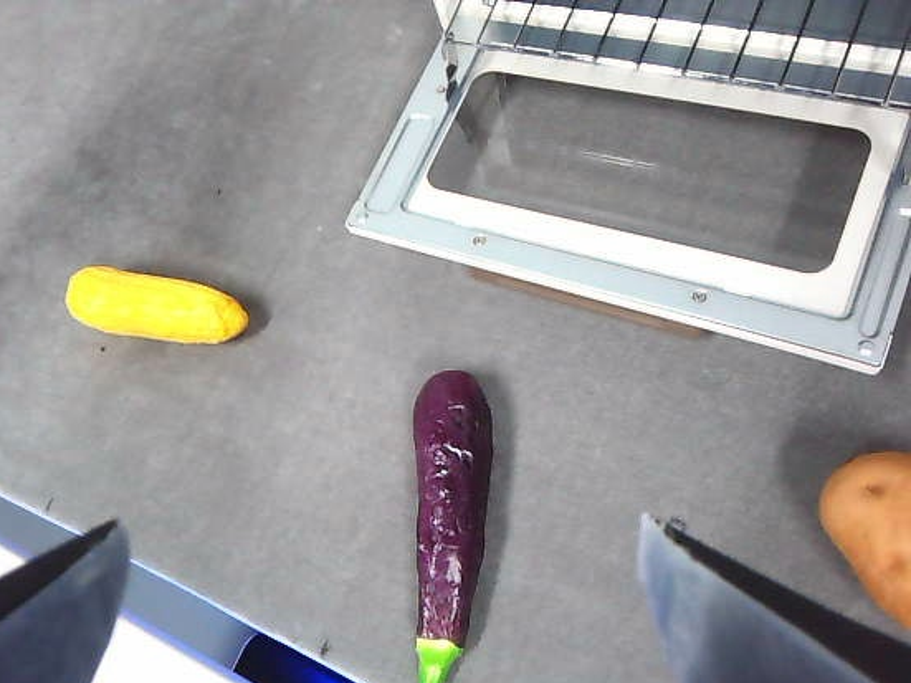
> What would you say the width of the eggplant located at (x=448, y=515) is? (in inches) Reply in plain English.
The real-world width of the eggplant located at (x=448, y=515) is close to 1.4 inches.
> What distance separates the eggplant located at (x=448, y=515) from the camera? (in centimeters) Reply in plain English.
The z-distance from the camera to the eggplant located at (x=448, y=515) is 38.7 centimeters.
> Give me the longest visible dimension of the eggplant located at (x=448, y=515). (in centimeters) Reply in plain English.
Taking its longest dimension, the eggplant located at (x=448, y=515) measures about 15.8 centimeters.
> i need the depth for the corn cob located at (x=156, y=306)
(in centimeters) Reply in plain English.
Relative to the camera, the corn cob located at (x=156, y=306) sits at a depth of 47.9 centimeters.
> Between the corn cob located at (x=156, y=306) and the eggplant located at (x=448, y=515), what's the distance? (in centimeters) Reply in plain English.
As the crow flies, the corn cob located at (x=156, y=306) to the eggplant located at (x=448, y=515) is 23.6 centimeters.
